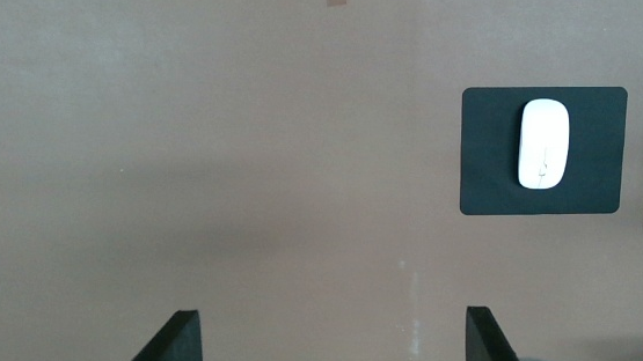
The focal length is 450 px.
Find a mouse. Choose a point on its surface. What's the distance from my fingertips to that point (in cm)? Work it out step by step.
Where the fingertips would meet: pixel (335, 316), depth ≈ 16.4 cm
Mouse: pixel (543, 130), depth ≈ 54.8 cm
Ahead = object depth - fingertip depth = 54.8 - 16.4 = 38.4 cm
Right of the fingertips ≈ 23.1 cm
Down from the fingertips ≈ -8.3 cm
Distance = √(ahead² + right² + down²) = √(38.4² + 23.1² + (-8.3)²) = 45.6 cm
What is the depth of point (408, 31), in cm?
54.4
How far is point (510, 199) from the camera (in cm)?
57.4
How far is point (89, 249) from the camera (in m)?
0.581
